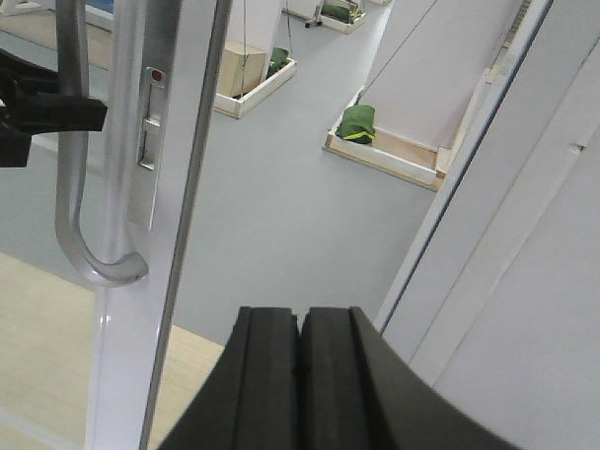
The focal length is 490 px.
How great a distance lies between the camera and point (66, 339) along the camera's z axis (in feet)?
4.166

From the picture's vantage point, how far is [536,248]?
1.239ft

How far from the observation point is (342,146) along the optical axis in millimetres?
2643

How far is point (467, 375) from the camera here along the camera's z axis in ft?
1.489

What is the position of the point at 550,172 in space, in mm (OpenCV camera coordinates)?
(174, -37, 341)

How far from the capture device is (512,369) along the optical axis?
1.435 feet

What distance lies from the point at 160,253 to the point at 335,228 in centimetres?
161.6

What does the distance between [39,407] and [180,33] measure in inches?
43.09

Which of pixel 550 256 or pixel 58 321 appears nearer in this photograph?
pixel 550 256

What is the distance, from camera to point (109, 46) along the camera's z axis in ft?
1.216

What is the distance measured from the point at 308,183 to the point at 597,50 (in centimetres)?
201.9

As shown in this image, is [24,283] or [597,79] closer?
[597,79]

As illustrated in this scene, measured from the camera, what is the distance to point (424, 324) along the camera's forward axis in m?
0.427

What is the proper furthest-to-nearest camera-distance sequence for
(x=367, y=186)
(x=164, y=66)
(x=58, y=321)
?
(x=367, y=186) > (x=58, y=321) > (x=164, y=66)

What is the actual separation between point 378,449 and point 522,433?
0.472 meters

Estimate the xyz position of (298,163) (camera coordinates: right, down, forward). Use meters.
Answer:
(-0.009, -0.312, 2.452)

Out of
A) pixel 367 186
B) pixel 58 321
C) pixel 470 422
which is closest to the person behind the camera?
pixel 470 422

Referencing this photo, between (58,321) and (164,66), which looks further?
(58,321)

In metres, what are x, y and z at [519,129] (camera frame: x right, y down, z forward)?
(0.148, -0.064, 0.330)

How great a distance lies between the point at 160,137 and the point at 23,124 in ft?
0.334

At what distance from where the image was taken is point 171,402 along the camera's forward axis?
3.940 ft

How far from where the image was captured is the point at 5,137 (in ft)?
0.999

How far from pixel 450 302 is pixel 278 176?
6.255ft
